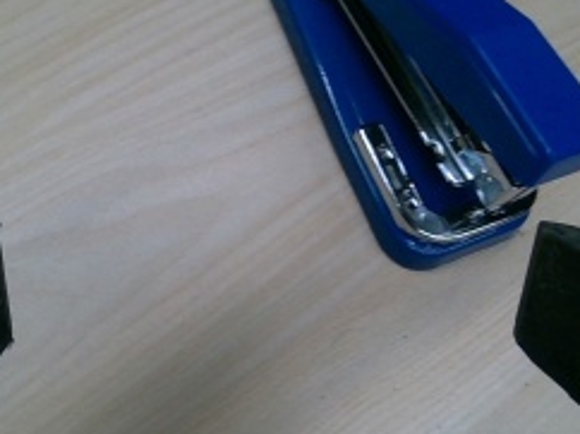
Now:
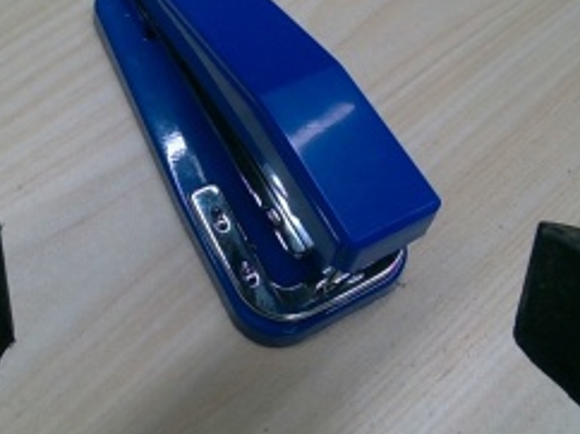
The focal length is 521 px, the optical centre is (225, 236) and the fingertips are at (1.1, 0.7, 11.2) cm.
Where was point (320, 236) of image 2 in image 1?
[513, 153]
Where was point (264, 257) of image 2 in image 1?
[421, 187]
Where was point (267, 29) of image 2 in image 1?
out of view
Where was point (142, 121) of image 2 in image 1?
[308, 68]
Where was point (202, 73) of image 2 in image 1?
[392, 24]
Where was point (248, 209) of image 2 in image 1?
[410, 146]
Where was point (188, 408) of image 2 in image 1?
[340, 311]
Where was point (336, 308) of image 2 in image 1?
[475, 239]
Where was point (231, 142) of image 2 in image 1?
[402, 88]
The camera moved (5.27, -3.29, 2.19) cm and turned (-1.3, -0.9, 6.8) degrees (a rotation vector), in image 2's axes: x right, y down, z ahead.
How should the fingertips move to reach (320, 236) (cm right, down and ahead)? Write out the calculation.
In image 1: (513, 153)
Lens distortion: small
Corrected for the turn = (513, 153) rotated by (1.3, 0.9, -6.8) degrees = (512, 106)
Parallax in x = 512 - 320 = 192 px
Pixels from centre = 512 - 225 = 287 px
Depth = (focal length × move right - pixels from centre × move ahead) / parallax = (521 × 5.27 - 287 × 2.19) / 192 = (2745.67 - 628.53) / 192 = 2117.14 / 192 = 11.0 cm
Right of the camera = (x - centre x) × depth / focal length = (320 - 225) × 11.0 / 521 = 2.0 cm
Down from the camera = (y - centre y) × depth / focal length = (236 - 236) × 11.0 / 521 = 0.0 cm
Offset = (right, down, depth) - fingertips = (2.0, 0.0, 11.0) - (1.1, 0.7, 11.2) = (0.9, -0.7, -0.2) cm
If I closed now, would that point be between the fingertips? yes
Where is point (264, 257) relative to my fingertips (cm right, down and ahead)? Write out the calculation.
In image 1: (421, 187)
Lens distortion: small
Corrected for the turn = (421, 187) rotated by (1.3, 0.9, -6.8) degrees = (423, 151)
Parallax in x = 423 - 264 = 159 px
Pixels from centre = 423 - 225 = 198 px
Depth = (focal length × move right - pixels from centre × move ahead) / parallax = (521 × 5.27 - 198 × 2.19) / 159 = (2745.67 - 433.62) / 159 = 2312.05 / 159 = 14.5 cm
Right of the camera = (x - centre x) × depth / focal length = (264 - 225) × 14.5 / 521 = 1.1 cm
Down from the camera = (y - centre y) × depth / focal length = (257 - 236) × 14.5 / 521 = 0.6 cm
Offset = (right, down, depth) - fingertips = (1.1, 0.6, 14.5) - (1.1, 0.7, 11.2) = (0.0, -0.1, 3.3) cm
If I closed now, would that point be between the fingertips? no
